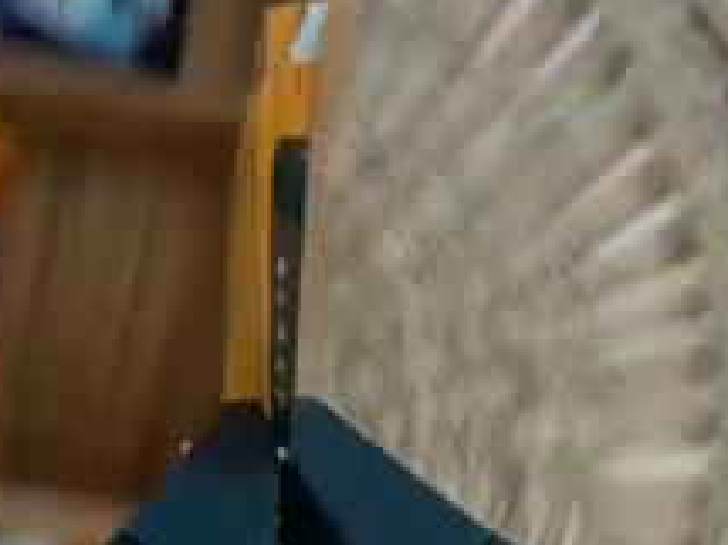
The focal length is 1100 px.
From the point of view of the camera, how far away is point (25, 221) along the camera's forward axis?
22.2 centimetres

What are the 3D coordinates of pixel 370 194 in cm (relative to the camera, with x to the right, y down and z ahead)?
(0.0, -1.8, 26.4)

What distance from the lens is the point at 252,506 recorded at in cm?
7.9

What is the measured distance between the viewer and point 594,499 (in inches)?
11.08

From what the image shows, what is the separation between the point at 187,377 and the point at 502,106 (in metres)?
0.106

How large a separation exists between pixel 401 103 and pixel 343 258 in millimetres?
41

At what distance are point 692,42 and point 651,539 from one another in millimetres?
127

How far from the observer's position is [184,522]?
75 millimetres

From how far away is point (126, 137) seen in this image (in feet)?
0.701

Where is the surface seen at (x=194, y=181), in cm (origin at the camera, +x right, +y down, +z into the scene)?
(-3.7, -2.0, 23.4)

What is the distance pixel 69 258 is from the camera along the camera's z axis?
8.89 inches

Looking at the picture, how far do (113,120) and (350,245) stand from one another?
7.7 centimetres

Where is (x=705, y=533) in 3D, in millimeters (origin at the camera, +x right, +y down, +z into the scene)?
(83, 65, 292)

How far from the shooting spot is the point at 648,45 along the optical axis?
296 millimetres

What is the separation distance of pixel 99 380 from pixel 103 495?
0.95 inches

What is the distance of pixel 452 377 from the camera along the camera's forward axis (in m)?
0.268

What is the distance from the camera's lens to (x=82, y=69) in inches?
7.57
